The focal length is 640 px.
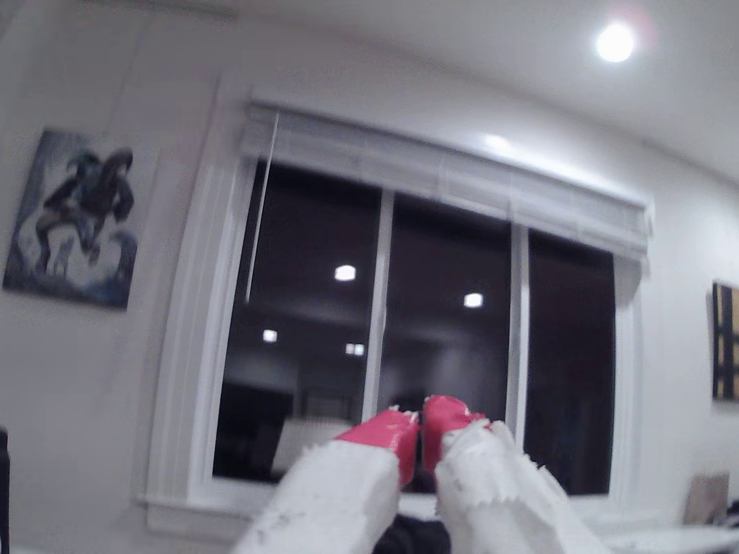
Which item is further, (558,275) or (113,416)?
(558,275)

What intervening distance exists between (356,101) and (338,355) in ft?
1.864

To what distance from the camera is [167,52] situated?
1.248 metres

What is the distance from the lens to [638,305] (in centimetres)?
151.2

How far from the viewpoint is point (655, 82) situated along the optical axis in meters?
1.433

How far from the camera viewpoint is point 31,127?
42.86 inches

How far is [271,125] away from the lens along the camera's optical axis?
51.20 inches

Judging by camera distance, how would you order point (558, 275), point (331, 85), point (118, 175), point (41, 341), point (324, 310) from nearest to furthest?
point (41, 341) → point (118, 175) → point (324, 310) → point (331, 85) → point (558, 275)

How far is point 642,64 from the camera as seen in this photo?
4.544 feet

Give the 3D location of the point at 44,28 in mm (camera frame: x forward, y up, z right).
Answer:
(1147, 572, -736)

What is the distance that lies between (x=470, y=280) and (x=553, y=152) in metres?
0.441

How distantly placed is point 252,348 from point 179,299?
17.1 cm

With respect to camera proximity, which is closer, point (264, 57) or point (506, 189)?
point (264, 57)

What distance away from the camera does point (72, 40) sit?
1.170 m

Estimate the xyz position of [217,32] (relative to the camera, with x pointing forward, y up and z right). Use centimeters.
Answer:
(131.0, 56.2, -34.4)

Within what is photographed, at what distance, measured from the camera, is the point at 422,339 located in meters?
1.332

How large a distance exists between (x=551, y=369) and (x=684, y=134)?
0.829m
